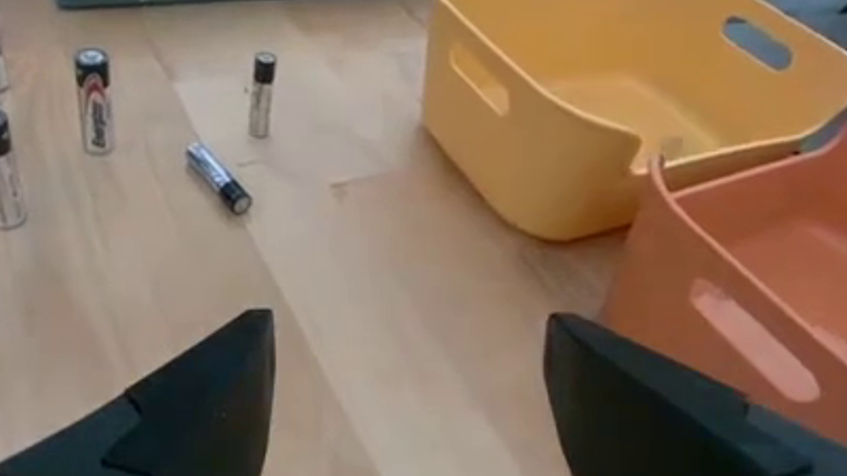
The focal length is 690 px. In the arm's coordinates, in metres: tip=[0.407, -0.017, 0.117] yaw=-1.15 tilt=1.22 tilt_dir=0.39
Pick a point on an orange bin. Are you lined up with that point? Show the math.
Orange bin: pixel (801, 264)
Spot straight below the gripper: below the image
Gap right in the image ≈ 0.225 m
Gap up in the image ≈ 0.165 m
Image right, in the arm's axes = (cos(yaw), sin(yaw)) = (cos(-1.15), sin(-1.15)) = (0.408, -0.913)
Image up, in the arm's axes = (-sin(yaw), cos(yaw)) = (0.913, 0.408)
Move = gap right × image right + gap up × image up = 0.225 × (0.408, -0.913) + 0.165 × (0.913, 0.408) = (0.242, -0.138) m
Goal = tip + move = (0.407, -0.017) + (0.242, -0.138) = (0.649, -0.155) m
Length of the move = √(0.242² + (-0.138)²) = 0.279 m
Lined up (within 0.02 m)? 0.279 ≥ 0.02, so no
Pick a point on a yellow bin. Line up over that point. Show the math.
Yellow bin: pixel (595, 70)
Spot straight below the gripper: below the image
Gap right in the image ≈ 0.156 m
Gap up in the image ≈ 0.317 m
Image right, in the arm's axes = (cos(yaw), sin(yaw)) = (cos(-1.15), sin(-1.15)) = (0.408, -0.913)
Image up, in the arm's axes = (-sin(yaw), cos(yaw)) = (0.913, 0.408)
Move = gap right × image right + gap up × image up = 0.156 × (0.408, -0.913) + 0.317 × (0.913, 0.408) = (0.353, -0.013) m
Goal = tip + move = (0.407, -0.017) + (0.353, -0.013) = (0.760, -0.030) m
Length of the move = √(0.353² + (-0.013)²) = 0.353 m
Lined up to begin with (within 0.02 m)? 0.353 ≥ 0.02, so no
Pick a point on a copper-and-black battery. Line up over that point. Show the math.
Copper-and-black battery: pixel (89, 60)
Spot straight below the gripper: below the image
Gap right in the image ≈ -0.113 m
Gap up in the image ≈ 0.182 m
Image right, in the arm's axes = (cos(yaw), sin(yaw)) = (cos(-1.15), sin(-1.15)) = (0.408, -0.913)
Image up, in the arm's axes = (-sin(yaw), cos(yaw)) = (0.913, 0.408)
Move = gap right × image right + gap up × image up = -0.113 × (0.408, -0.913) + 0.182 × (0.913, 0.408) = (0.120, 0.177) m
Goal = tip + move = (0.407, -0.017) + (0.120, 0.177) = (0.527, 0.160) m
Length of the move = √(0.120² + 0.177²) = 0.214 m
Lined up to begin with (within 0.02 m)? 0.214 ≥ 0.02, so no
